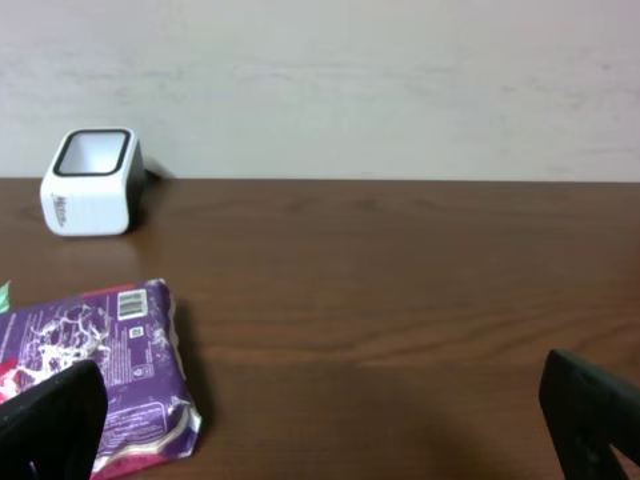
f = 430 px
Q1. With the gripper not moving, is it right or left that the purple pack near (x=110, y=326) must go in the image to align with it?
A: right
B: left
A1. A: right

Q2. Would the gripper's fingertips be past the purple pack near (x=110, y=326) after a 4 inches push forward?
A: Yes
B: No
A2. B: No

